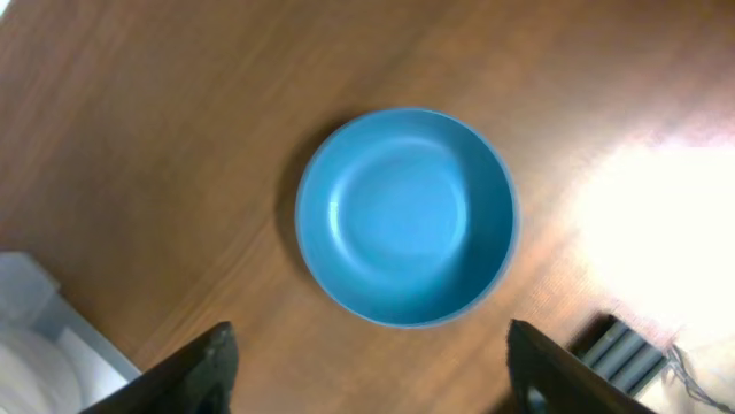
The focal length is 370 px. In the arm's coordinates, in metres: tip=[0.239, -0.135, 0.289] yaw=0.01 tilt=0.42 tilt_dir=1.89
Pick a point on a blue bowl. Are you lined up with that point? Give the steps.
Blue bowl: pixel (407, 208)
Where the gripper would land: (404, 230)
Offset right in the picture ≈ 0.002 m
Offset up in the picture ≈ 0.023 m
Picture right, in the arm's axes = (cos(yaw), sin(yaw)) = (cos(0.01), sin(0.01)) = (1.000, 0.010)
Picture up, in the arm's axes = (-sin(yaw), cos(yaw)) = (-0.010, 1.000)
Move = offset right × picture right + offset up × picture up = 0.002 × (1.000, 0.010) + 0.023 × (-0.010, 1.000) = (0.002, 0.023) m
Goal = tip + move = (0.239, -0.135) + (0.002, 0.023) = (0.241, -0.112) m
Length of the move = √(0.002² + 0.023²) = 0.023 m
Lined up (within 0.02 m)? 0.023 ≥ 0.02, so no
